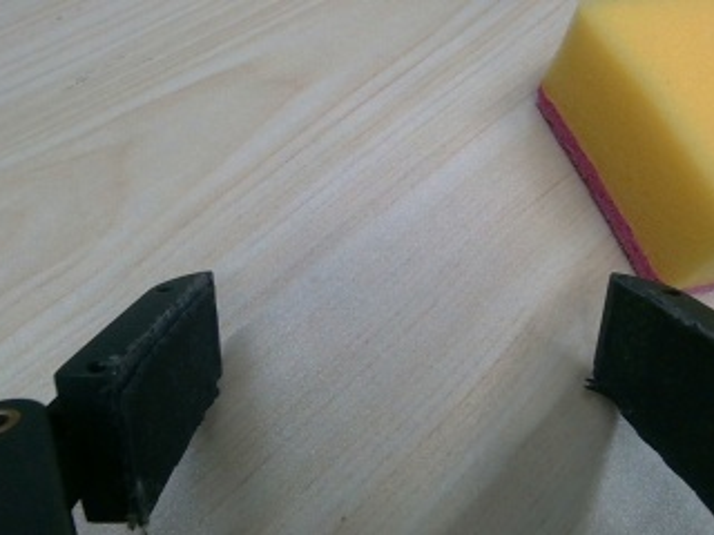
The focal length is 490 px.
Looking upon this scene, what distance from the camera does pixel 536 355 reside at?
106mm

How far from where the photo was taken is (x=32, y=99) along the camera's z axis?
0.146 metres

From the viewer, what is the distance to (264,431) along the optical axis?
10.0cm

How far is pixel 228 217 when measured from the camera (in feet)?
0.407

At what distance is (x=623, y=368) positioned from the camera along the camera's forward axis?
3.28 inches

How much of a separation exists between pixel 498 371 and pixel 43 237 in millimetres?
115

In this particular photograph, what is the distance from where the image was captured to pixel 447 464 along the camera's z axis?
0.096 m

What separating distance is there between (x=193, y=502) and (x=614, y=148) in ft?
0.395

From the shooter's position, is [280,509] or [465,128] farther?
[465,128]

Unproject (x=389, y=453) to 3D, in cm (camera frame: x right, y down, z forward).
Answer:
(0.7, 3.8, 9.7)

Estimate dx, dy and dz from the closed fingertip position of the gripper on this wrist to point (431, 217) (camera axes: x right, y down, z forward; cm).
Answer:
(0.7, -2.0, 1.0)

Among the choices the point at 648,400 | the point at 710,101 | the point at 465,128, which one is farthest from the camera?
the point at 465,128

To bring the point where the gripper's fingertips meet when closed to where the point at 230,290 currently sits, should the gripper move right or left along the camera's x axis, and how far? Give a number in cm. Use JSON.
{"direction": "left", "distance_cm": 4.1}

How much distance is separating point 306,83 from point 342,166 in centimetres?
3.4

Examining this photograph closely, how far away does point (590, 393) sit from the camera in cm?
10.2

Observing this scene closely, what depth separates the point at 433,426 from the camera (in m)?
0.099

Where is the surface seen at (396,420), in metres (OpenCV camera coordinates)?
(0.008, 0.032, 0.100)

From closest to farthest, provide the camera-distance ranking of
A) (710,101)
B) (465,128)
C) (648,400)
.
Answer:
(648,400), (710,101), (465,128)

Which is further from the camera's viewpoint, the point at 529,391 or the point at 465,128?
the point at 465,128

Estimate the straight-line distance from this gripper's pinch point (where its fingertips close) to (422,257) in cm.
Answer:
1.2

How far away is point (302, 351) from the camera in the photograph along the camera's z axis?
10.7 centimetres

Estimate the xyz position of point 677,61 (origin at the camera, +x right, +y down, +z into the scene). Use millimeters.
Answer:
(71, -46, 106)

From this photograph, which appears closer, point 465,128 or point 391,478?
point 391,478

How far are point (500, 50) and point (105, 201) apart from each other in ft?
0.411

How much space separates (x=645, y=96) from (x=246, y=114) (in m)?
0.102

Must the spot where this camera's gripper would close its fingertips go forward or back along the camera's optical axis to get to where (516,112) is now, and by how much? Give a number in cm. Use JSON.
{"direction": "forward", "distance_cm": 2.6}

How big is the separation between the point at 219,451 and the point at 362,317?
41 mm
